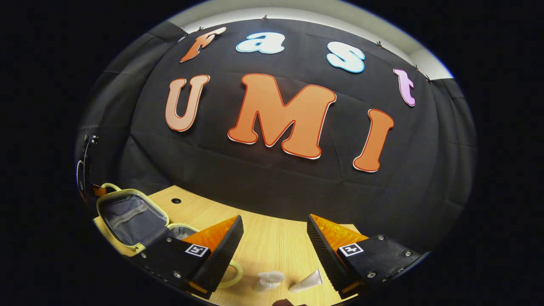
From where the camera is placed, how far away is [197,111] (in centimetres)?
52.4

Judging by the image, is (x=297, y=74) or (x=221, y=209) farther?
(x=221, y=209)

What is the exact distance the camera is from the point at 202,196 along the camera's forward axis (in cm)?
68.2

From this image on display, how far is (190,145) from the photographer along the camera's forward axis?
584 mm

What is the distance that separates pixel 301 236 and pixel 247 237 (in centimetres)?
24.2

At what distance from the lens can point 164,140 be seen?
59.9 cm

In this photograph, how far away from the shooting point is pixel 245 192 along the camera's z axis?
0.620 meters

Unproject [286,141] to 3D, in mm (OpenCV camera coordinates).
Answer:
(61, -105, 515)

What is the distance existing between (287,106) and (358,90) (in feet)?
1.019

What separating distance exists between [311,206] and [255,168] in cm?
31.3

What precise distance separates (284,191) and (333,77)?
1.896 ft

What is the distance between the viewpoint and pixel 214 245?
0.083 m

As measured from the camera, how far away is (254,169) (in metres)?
0.576

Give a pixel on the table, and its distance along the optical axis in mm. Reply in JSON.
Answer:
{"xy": [272, 246], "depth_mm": 462}

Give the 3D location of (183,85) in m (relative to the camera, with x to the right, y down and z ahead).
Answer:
(-0.424, -0.453, 0.481)

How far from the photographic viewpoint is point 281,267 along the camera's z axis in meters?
0.353

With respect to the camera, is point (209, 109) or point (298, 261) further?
point (209, 109)

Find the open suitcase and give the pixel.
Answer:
(132, 219)

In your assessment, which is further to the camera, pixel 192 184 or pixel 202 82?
pixel 192 184
